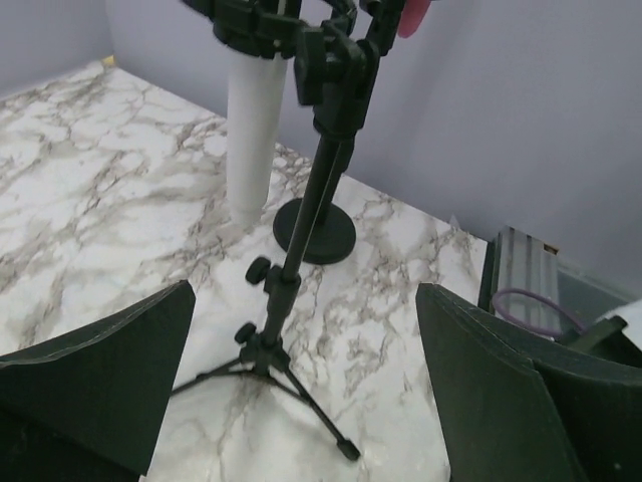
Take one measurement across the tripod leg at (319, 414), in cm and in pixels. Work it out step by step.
Real span ≈ 9.8 cm
Edges: (286, 375), (357, 459)
Apparent span = sqrt((357 - 286)^2 + (459 - 375)^2) = 110 px
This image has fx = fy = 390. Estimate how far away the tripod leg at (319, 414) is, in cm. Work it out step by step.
Distance = focal length * real span / apparent span = 390 * 9.8 / 110 = 34.7 cm
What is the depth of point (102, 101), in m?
0.60
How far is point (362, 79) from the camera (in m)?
0.16
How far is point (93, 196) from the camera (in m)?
0.47
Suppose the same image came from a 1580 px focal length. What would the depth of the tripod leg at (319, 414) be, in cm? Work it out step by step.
Distance = focal length * real span / apparent span = 1580 * 9.8 / 110 = 140.8 cm
